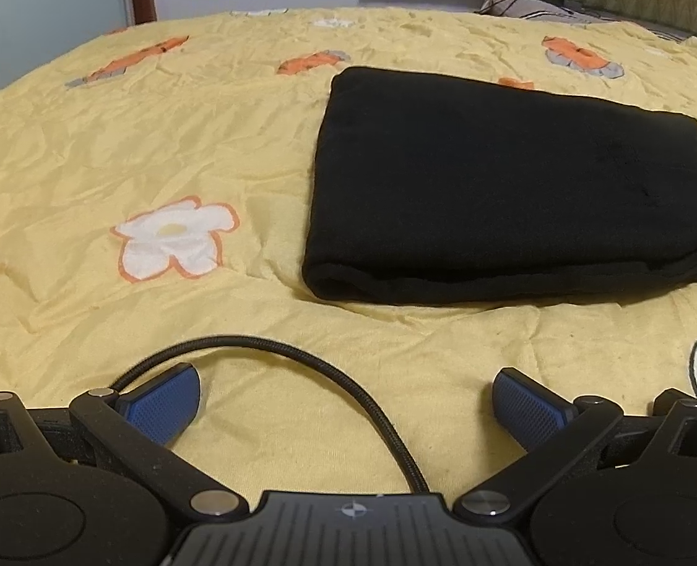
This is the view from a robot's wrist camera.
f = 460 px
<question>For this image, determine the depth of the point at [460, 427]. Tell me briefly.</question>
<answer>13.8 centimeters.</answer>
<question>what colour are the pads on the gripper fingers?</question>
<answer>blue</answer>
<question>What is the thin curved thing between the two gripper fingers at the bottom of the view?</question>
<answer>a braided cable</answer>
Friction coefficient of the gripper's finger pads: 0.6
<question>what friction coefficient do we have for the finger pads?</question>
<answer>0.6</answer>
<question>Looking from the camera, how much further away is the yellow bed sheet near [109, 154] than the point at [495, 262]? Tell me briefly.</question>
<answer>11.9 centimeters farther.</answer>
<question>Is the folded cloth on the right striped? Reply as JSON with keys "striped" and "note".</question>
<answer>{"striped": false, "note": "the folded cloth is plain black"}</answer>
